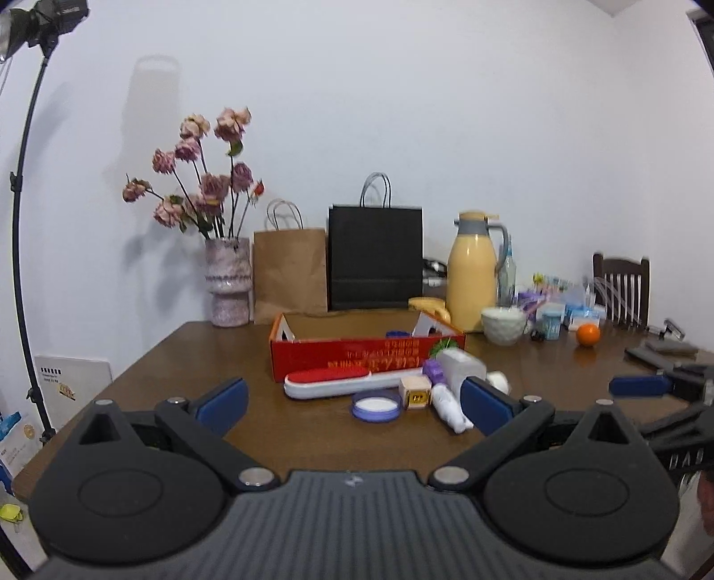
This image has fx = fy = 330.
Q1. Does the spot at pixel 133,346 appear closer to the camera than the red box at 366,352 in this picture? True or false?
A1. false

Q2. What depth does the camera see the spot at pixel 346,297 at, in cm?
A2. That's 89.2 centimetres.

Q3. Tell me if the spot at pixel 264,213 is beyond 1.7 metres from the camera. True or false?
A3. false

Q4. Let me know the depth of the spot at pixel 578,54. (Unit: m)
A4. About 1.010 metres.

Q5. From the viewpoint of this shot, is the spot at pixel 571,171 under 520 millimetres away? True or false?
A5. false

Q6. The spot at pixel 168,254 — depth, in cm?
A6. Depth: 89.9 centimetres.

